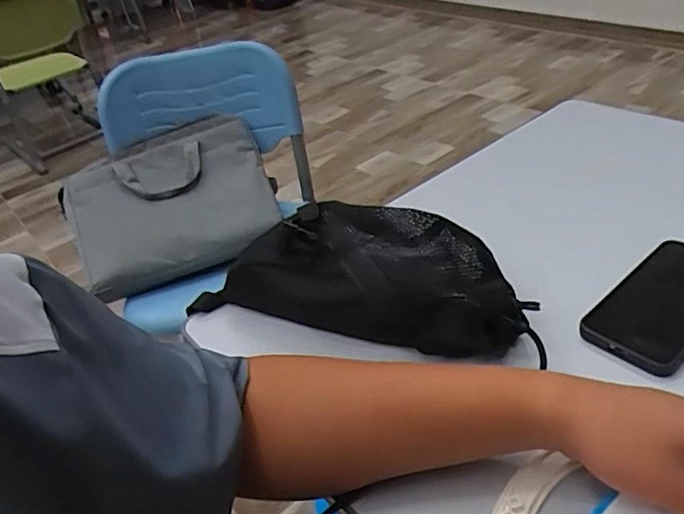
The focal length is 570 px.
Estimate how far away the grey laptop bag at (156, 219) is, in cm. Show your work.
Opposite edges: (75, 243), (266, 175)
Real size ≈ 39.2 cm
Apparent size = √((266 − 75)² + (243 − 175)²) = 203 px
Depth = focal length × real size / apparent size = 570 × 39.2 / 203 = 110.1 cm
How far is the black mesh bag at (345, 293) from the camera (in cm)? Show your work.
Opposite edges: (187, 306), (546, 363)
Real size ≈ 33.6 cm
Apparent size = √((546 − 187)² + (363 − 306)²) = 363 px
Depth = focal length × real size / apparent size = 570 × 33.6 / 363 = 52.8 cm
